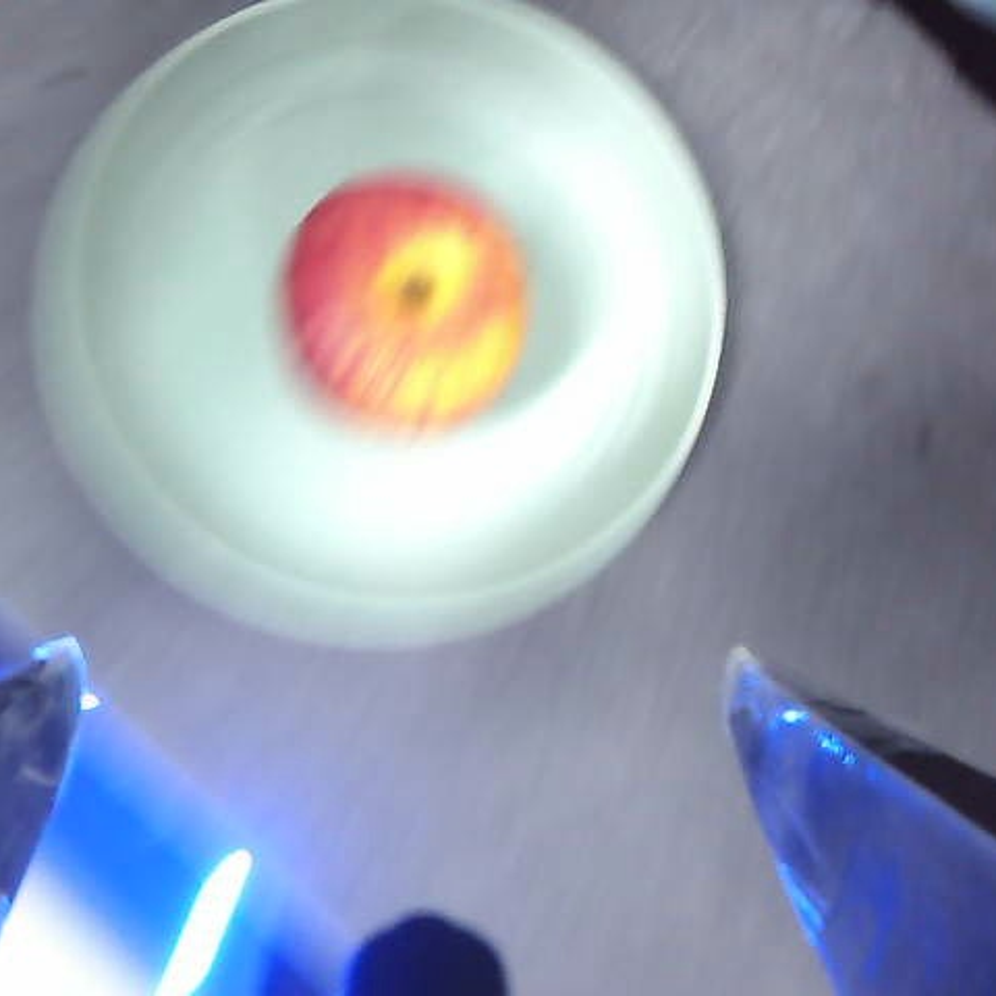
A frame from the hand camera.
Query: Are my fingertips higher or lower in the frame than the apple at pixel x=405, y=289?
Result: Lower.
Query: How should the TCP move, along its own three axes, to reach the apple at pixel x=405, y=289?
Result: 0.1 cm left, 3.5 cm up and 12.9 cm forward.
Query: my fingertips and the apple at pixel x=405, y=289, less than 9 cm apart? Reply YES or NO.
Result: NO.
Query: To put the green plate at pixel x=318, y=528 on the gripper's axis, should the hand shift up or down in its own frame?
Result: Down.
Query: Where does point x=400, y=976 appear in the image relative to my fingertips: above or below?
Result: Below.
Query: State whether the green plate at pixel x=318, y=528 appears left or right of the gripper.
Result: Left.
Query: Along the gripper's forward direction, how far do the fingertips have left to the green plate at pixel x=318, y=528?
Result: 16.3 cm.
